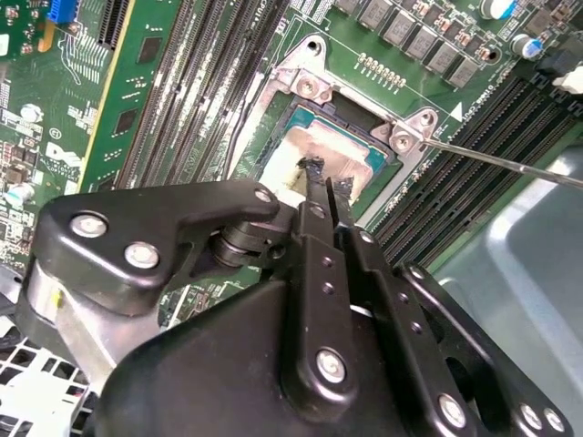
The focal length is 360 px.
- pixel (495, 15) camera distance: 12.2 centimeters.
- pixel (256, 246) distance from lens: 10.8 centimeters.
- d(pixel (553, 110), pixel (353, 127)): 8.1 centimeters.
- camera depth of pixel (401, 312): 8.7 centimeters.
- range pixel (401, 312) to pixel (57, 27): 15.8 centimeters.
